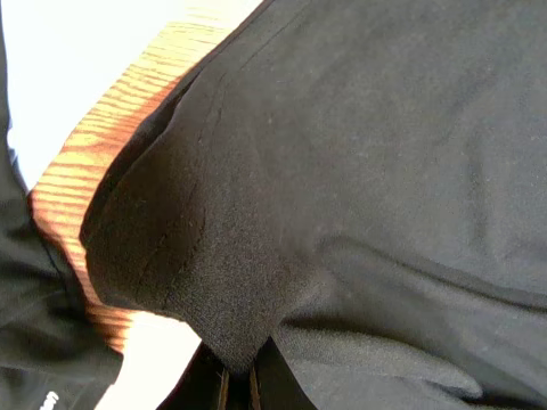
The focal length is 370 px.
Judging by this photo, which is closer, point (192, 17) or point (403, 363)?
point (192, 17)

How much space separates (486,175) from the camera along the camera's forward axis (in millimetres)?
272

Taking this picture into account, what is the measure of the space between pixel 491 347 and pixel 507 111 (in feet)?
0.558

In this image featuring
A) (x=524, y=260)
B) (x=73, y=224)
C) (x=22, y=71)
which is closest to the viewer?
(x=22, y=71)

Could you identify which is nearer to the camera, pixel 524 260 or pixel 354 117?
pixel 354 117

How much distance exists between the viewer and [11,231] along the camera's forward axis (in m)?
0.225

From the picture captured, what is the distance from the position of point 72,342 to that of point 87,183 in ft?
0.343

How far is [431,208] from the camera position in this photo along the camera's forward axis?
266 millimetres

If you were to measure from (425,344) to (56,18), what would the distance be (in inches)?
12.99

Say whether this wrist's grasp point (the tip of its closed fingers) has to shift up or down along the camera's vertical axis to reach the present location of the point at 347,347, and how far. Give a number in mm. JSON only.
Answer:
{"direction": "down", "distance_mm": 63}

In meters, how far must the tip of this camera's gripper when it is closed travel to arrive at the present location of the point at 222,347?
0.021

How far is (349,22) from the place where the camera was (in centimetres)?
24.4

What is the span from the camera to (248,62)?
9.50 inches

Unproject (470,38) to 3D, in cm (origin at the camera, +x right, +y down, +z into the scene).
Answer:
(13.1, -11.2, 25.8)

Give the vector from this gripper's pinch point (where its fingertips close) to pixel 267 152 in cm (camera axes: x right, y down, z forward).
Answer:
(0.5, -6.8, 14.8)

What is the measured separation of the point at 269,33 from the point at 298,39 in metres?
0.019

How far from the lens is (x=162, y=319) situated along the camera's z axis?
270mm

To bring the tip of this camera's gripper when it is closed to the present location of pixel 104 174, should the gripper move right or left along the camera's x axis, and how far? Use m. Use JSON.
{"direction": "left", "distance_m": 0.103}

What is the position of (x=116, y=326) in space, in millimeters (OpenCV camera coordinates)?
(-117, 90, 265)

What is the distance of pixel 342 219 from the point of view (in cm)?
25.7

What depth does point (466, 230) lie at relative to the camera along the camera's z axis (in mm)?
272

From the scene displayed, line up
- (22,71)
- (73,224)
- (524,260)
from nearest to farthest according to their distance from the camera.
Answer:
(22,71)
(73,224)
(524,260)

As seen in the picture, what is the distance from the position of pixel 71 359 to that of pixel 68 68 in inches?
7.25

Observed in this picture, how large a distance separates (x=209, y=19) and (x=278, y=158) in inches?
4.03

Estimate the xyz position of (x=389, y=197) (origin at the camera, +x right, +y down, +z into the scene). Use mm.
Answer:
(78, -5, 261)

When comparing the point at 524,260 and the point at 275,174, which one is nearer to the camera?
the point at 275,174

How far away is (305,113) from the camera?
24.7cm
